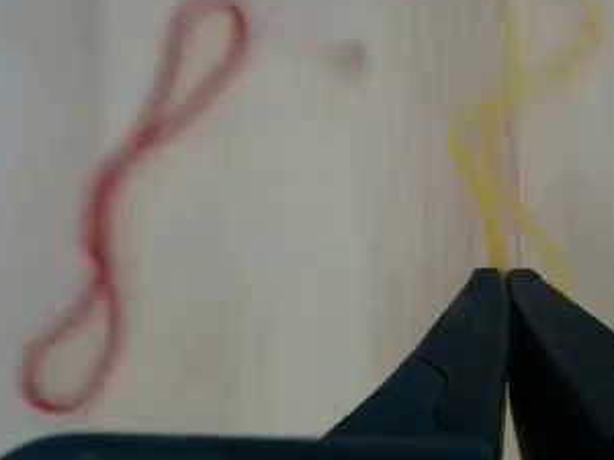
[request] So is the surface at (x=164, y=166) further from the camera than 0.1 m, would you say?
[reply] yes
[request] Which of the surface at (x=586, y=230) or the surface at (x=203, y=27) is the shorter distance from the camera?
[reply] the surface at (x=586, y=230)
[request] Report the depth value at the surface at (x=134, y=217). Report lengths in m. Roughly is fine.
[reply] approx. 0.23 m
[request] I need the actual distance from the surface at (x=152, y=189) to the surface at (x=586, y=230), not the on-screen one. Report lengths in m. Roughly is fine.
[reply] approx. 0.14 m
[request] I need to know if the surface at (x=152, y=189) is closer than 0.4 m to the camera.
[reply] yes
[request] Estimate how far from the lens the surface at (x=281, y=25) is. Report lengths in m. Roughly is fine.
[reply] approx. 0.22 m
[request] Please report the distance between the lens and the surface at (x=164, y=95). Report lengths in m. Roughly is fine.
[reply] approx. 0.23 m
